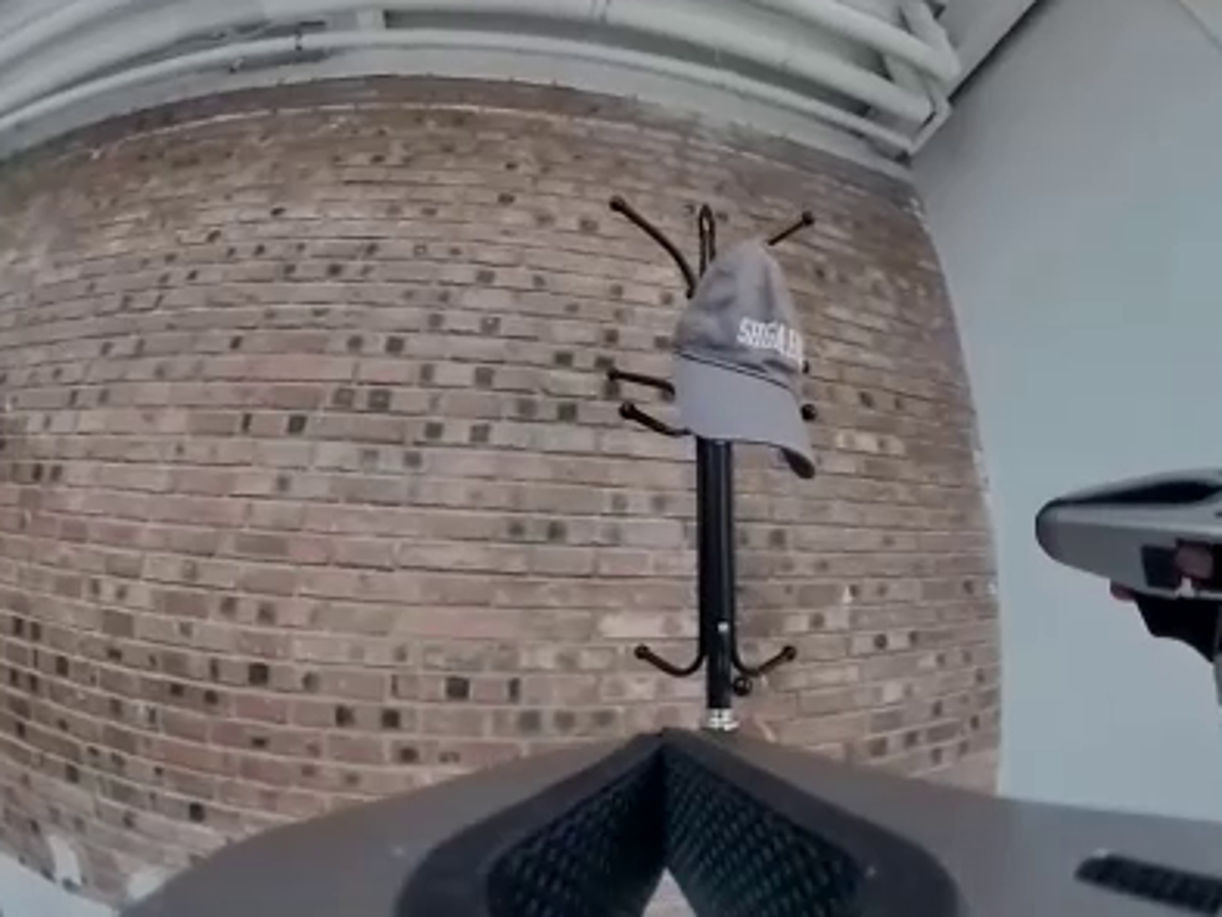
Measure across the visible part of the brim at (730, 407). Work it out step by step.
Actual span ≈ 12.4 cm
Edges: (675, 386), (806, 436)
Span in pixels = √((806 − 675)² + (436 − 386)²) = 140 px
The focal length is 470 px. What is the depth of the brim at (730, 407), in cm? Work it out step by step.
Distance from the camera = focal length × actual span ÷ span in pixels = 470 × 12.4 ÷ 140 = 41.6 cm
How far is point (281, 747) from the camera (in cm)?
66.7
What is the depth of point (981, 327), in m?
1.234
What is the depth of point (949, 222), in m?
1.322
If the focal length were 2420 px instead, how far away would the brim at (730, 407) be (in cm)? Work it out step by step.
Distance from the camera = focal length × actual span ÷ span in pixels = 2420 × 12.4 ÷ 140 = 214.3 cm
